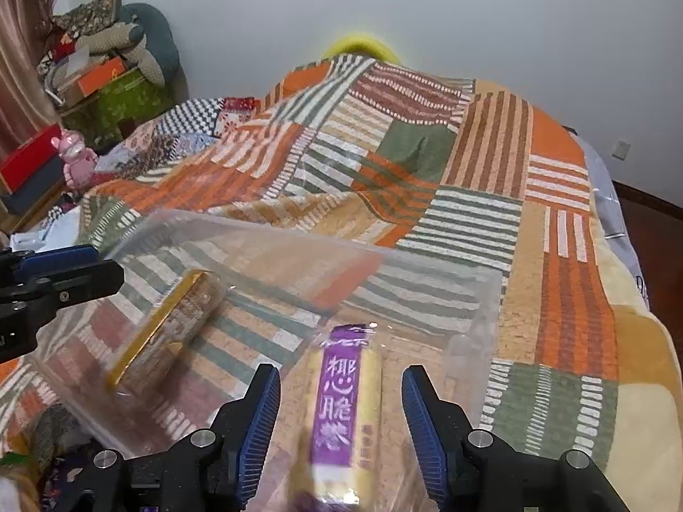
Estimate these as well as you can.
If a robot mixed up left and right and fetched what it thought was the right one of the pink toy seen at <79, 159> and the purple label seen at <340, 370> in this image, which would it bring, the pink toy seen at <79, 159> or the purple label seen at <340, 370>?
The pink toy.

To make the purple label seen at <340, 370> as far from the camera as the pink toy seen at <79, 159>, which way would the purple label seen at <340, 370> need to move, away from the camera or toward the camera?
Away from the camera.

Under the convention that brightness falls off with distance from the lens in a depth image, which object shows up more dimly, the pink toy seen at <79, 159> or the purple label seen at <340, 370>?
The pink toy.

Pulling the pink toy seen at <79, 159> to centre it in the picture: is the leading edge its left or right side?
Right.

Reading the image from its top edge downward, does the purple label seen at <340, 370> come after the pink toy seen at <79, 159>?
Yes.

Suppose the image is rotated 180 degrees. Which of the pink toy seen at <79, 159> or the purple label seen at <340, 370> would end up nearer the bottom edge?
The pink toy.

